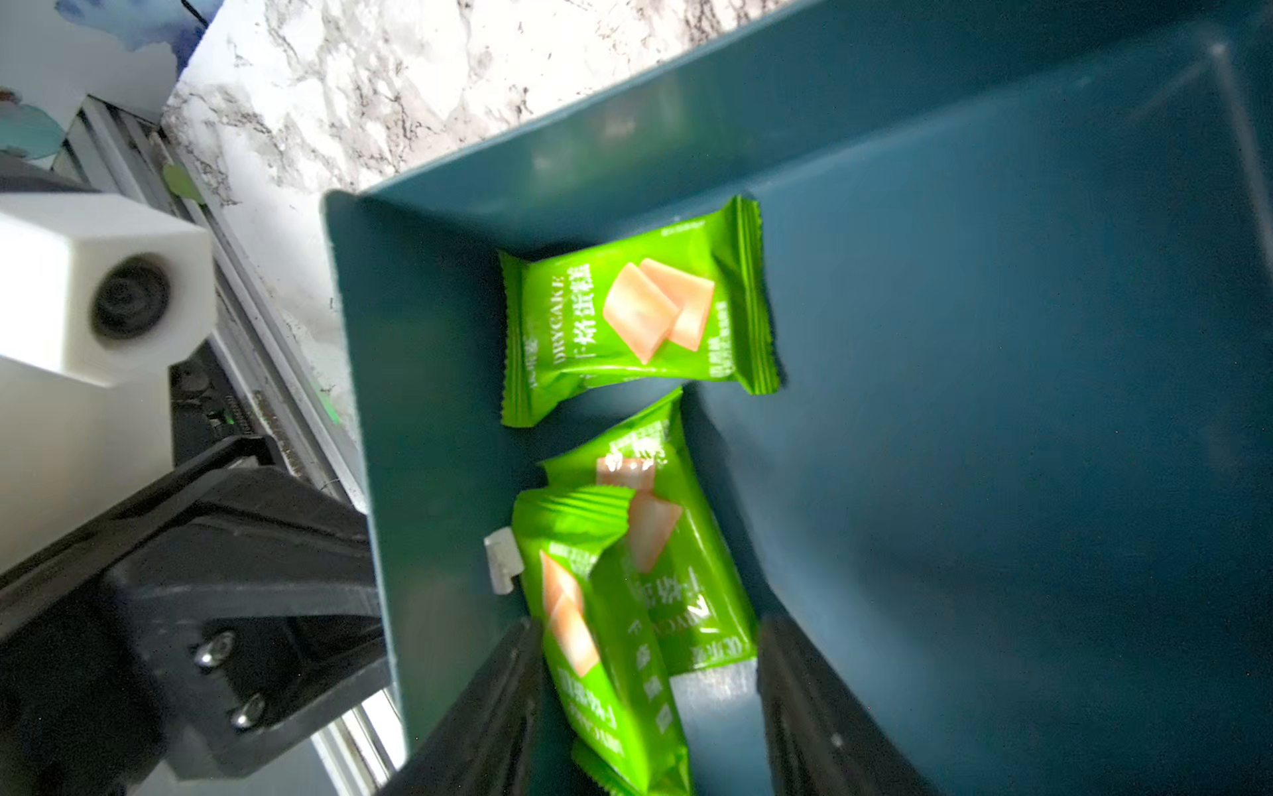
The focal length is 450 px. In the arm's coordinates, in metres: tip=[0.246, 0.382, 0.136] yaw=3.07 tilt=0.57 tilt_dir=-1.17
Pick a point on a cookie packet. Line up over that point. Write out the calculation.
Cookie packet: pixel (647, 305)
Spot straight below the gripper: (675, 590)
Error right in the image ≈ -0.009 m
Error up in the image ≈ 0.077 m
Image right, in the arm's axes = (cos(yaw), sin(yaw)) = (cos(3.07), sin(3.07)) = (-0.997, 0.072)
Image up, in the arm's axes = (-sin(yaw), cos(yaw)) = (-0.072, -0.997)
Move = error right × image right + error up × image up = -0.009 × (-0.997, 0.072) + 0.077 × (-0.072, -0.997) = (0.003, -0.077) m
Goal = tip + move = (0.246, 0.382) + (0.003, -0.077) = (0.249, 0.305) m
Length of the move = √(0.003² + (-0.077)²) = 0.077 m
Lined up already (within 0.02 m)? 0.077 ≥ 0.02, so no
